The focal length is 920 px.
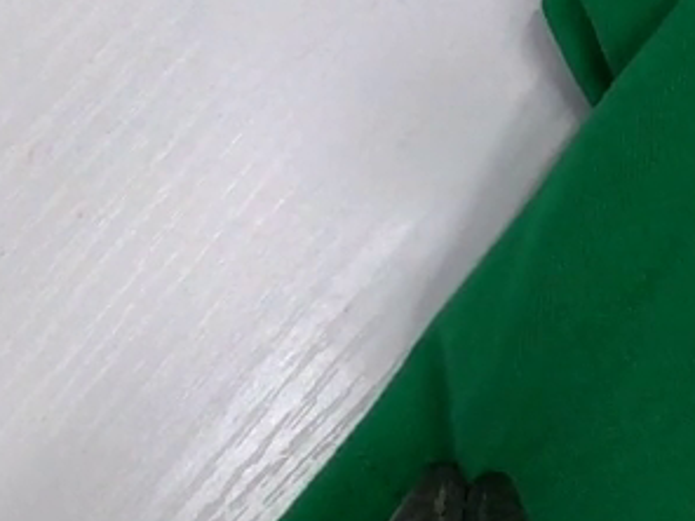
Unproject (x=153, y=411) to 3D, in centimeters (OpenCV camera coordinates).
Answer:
(-3.3, 2.6, 16.3)

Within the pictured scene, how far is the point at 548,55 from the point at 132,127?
0.225 ft

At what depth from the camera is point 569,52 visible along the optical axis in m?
0.145

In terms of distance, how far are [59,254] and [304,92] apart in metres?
0.049

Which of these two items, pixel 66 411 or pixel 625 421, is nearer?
pixel 625 421

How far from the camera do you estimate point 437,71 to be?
153 millimetres

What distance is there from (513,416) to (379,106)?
0.179 ft

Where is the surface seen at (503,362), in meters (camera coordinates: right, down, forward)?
(0.024, 0.015, 0.139)

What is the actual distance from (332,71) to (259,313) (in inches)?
1.62

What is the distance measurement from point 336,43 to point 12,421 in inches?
3.33

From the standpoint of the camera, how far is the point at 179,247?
0.528 ft

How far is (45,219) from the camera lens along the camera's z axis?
16.5 centimetres

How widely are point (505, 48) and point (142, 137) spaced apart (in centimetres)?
6.1

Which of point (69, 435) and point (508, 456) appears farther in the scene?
point (69, 435)

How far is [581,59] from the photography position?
145mm

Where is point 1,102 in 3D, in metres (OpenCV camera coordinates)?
(-0.055, -0.025, 0.165)

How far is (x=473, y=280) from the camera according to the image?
0.143 m

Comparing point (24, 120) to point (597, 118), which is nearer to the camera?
point (597, 118)

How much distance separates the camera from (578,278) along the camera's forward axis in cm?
13.5

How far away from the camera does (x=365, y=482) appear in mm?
148

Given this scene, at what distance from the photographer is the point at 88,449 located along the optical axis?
165 millimetres
